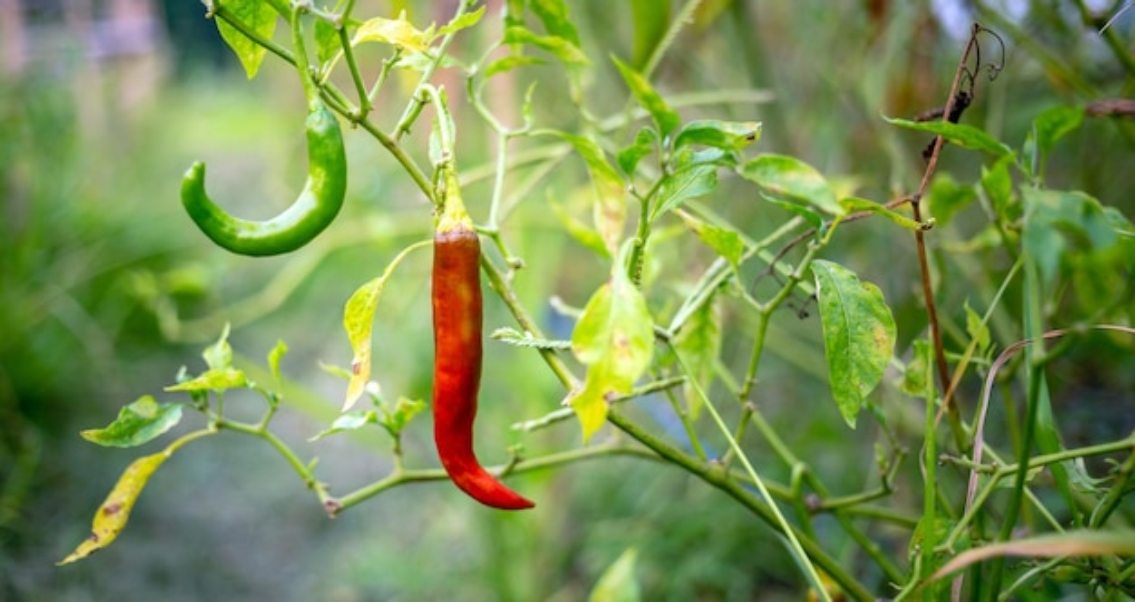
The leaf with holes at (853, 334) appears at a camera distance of 0.502 metres.
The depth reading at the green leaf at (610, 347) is 0.428 metres.
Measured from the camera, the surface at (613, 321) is 0.430 metres away.
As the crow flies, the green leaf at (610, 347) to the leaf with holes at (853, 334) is 0.112 metres.
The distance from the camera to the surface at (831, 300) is 0.501 metres.
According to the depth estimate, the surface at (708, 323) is 0.614 metres from the camera.
